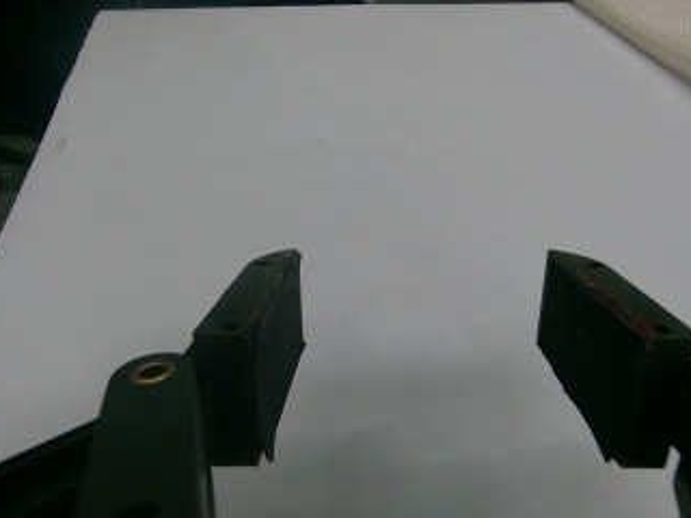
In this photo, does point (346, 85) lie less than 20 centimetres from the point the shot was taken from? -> no
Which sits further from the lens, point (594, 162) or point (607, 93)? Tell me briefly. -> Between point (607, 93) and point (594, 162), the object deeper in the scene is point (607, 93).
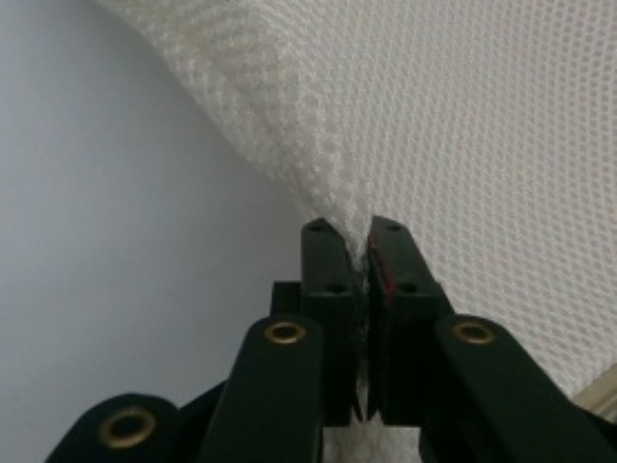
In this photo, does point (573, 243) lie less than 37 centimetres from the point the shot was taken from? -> yes
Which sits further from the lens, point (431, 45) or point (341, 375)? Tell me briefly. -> Between point (341, 375) and point (431, 45), the object deeper in the scene is point (431, 45).
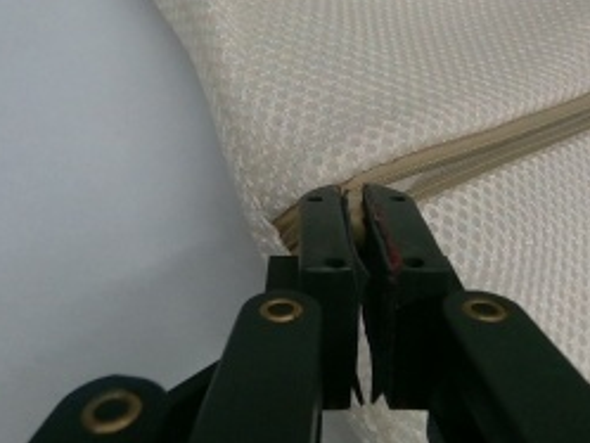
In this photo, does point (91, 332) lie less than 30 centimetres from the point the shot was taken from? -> yes
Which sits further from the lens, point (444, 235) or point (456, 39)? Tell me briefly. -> Between point (456, 39) and point (444, 235), the object deeper in the scene is point (456, 39).
